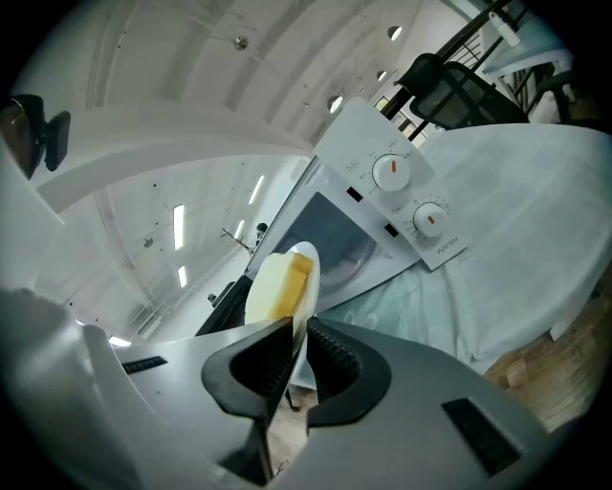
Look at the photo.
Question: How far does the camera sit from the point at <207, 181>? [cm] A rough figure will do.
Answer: 286

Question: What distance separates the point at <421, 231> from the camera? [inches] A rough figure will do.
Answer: 6

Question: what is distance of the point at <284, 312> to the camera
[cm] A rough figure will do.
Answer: 12

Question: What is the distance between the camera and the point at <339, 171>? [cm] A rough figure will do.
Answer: 15

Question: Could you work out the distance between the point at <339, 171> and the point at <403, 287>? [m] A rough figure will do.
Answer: 0.22

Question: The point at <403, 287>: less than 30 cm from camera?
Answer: Yep

